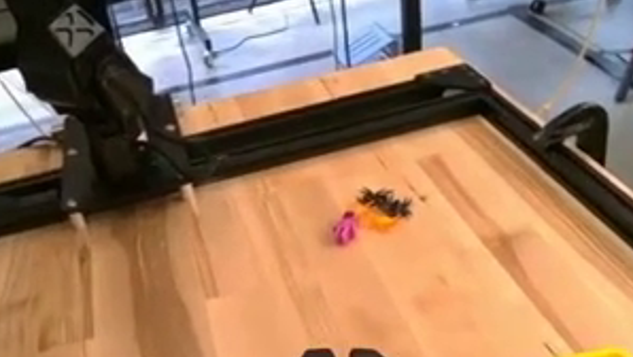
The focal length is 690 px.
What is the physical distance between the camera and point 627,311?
468mm

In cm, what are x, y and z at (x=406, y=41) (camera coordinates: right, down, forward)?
(35.7, -54.0, 285.6)

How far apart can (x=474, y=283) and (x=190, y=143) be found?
0.339m

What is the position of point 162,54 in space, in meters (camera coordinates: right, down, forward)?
(-0.726, -0.576, 3.284)

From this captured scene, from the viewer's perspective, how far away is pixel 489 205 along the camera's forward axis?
0.592 meters

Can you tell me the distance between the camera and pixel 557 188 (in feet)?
1.972

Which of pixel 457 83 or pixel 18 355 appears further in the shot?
pixel 457 83

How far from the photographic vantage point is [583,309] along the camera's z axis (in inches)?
18.72

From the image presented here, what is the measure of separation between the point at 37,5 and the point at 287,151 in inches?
10.45

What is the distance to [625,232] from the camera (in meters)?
0.530

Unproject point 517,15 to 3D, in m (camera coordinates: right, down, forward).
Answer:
(0.904, -0.726, 3.265)

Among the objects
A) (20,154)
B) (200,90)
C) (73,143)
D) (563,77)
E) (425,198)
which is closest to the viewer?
(425,198)

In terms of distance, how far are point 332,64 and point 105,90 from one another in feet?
7.902

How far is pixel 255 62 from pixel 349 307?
2661mm

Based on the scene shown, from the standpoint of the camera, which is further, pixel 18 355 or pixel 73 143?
pixel 73 143

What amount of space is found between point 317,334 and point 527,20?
298.2cm

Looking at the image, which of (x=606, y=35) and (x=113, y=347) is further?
(x=606, y=35)

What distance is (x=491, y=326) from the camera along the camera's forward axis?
471mm

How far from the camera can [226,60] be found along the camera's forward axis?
10.326 feet

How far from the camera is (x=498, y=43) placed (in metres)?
3.019

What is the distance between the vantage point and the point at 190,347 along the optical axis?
0.486 meters

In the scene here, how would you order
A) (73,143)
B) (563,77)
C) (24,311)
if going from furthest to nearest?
1. (563,77)
2. (73,143)
3. (24,311)

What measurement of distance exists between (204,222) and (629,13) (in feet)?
9.713
